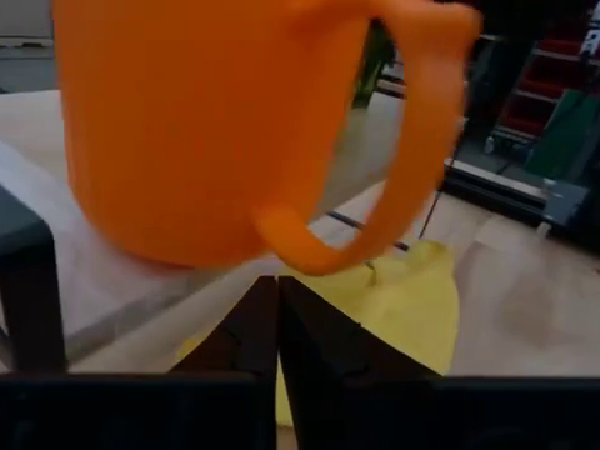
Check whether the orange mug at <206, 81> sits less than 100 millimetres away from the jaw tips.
yes
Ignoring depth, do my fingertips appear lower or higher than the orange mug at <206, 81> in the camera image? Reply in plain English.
In the camera image, the fingertips appear lower than the orange mug at <206, 81>.
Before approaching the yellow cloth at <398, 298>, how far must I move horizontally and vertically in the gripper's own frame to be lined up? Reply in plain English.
The in-plane displacement from the gripper axis to the yellow cloth at <398, 298> amounts to 10.5 centimetres to the right and 10.0 centimetres down.
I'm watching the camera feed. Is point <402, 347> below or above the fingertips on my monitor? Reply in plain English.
In the image, point <402, 347> is below the fingertips.
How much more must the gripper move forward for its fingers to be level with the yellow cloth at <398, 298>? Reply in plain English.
In the gripper's forward direction, the gap from the tips to the yellow cloth at <398, 298> measures 17.7 centimetres.
